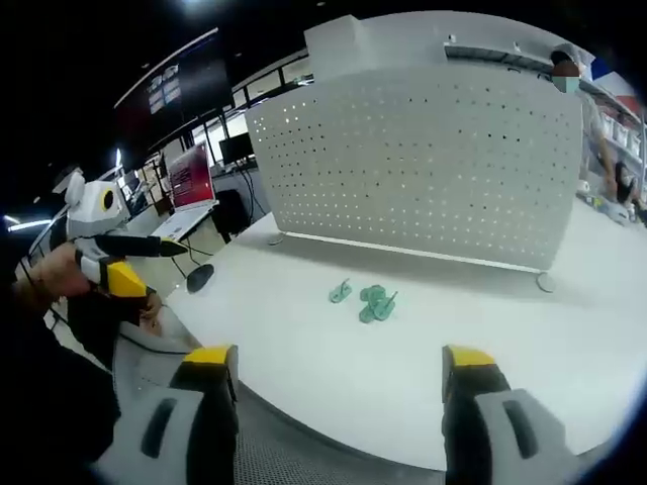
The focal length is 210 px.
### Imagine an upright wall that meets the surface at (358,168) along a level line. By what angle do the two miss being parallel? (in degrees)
1

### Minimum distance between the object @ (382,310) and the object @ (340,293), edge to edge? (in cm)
6.2

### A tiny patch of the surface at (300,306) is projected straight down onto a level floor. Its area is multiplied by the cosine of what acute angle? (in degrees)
0

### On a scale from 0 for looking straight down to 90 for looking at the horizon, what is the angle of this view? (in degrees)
59

